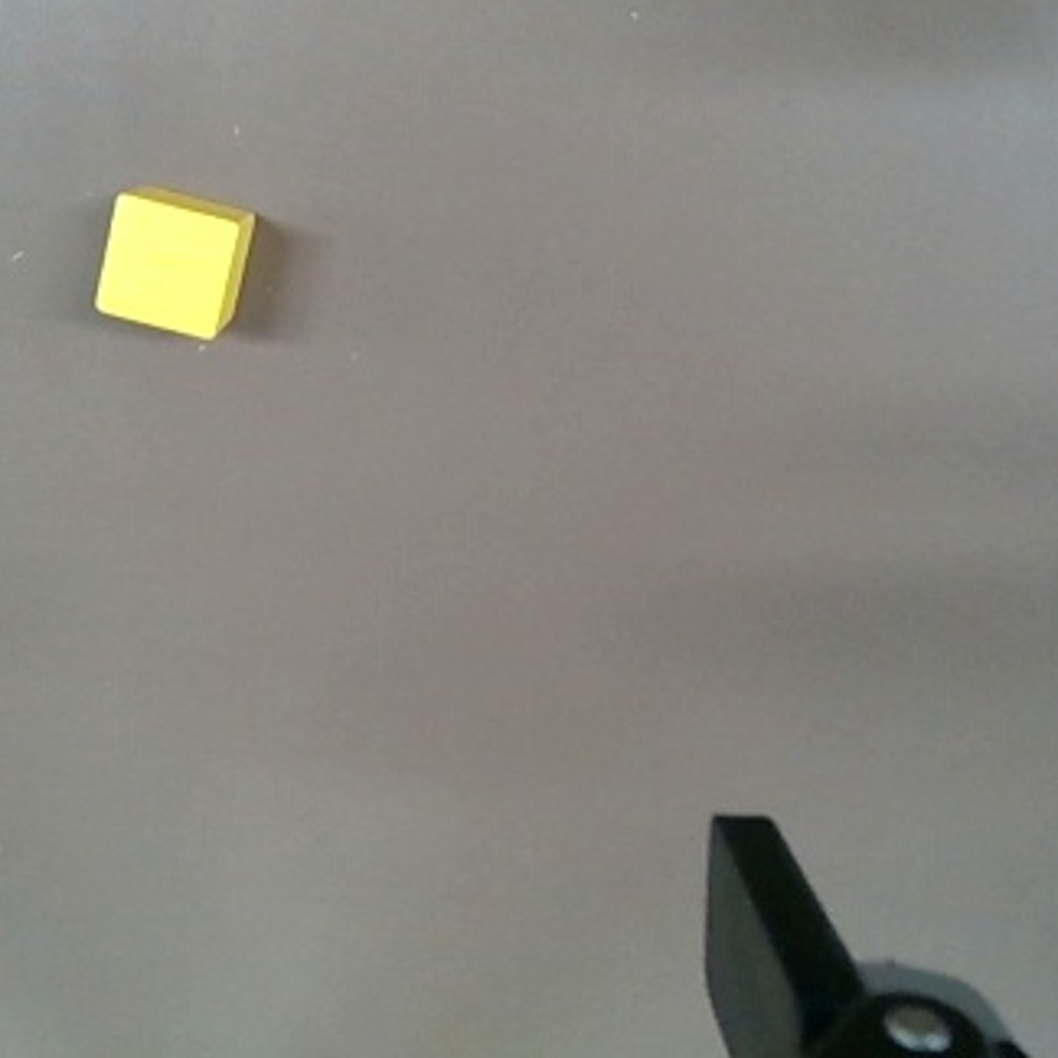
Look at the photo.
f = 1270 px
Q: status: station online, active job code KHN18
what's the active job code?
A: the active job code is KHN18.
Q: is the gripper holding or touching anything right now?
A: no, nothing that can be seen
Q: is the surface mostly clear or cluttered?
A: mostly clear
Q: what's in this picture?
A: a small yellow block sits on a plain grey surface, with a black gripper finger poking in at the bottom right.
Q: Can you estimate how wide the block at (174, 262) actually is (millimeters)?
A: About 56 mm across.
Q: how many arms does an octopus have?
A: eight
